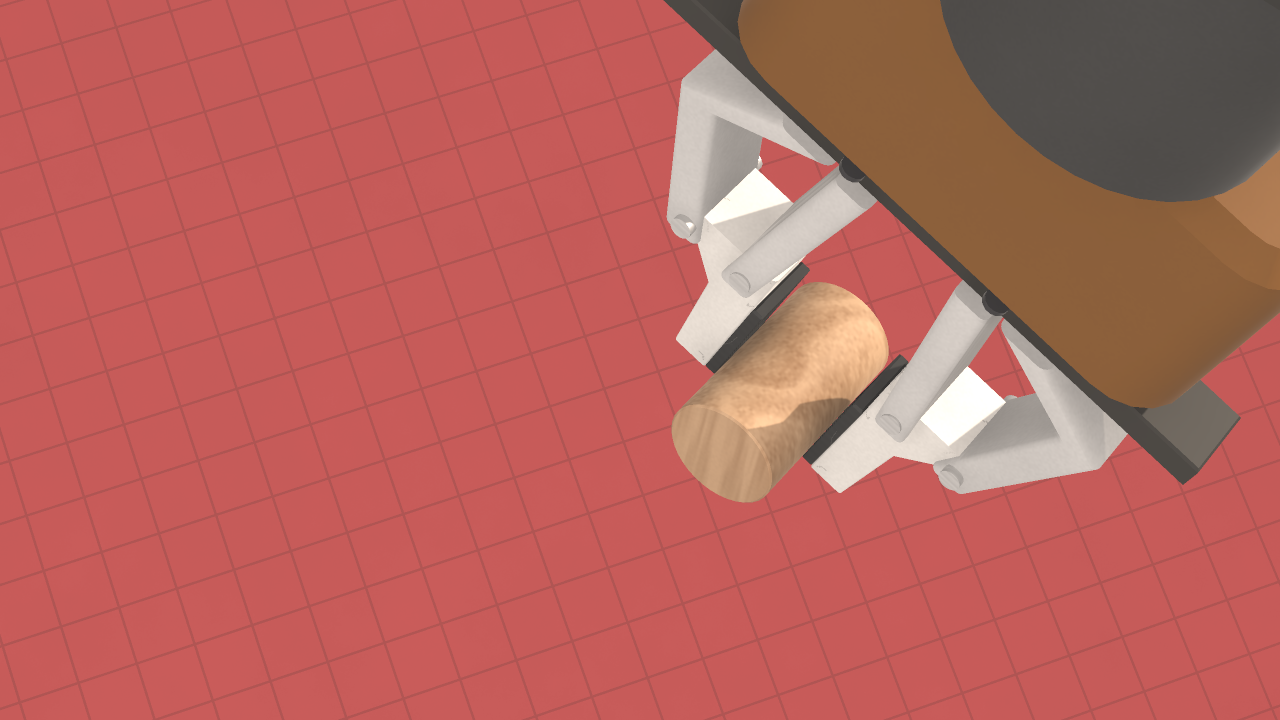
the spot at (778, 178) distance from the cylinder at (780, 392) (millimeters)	1008
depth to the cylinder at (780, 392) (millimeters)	550
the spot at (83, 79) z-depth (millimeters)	1533
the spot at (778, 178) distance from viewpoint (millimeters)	1551
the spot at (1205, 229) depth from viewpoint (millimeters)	454
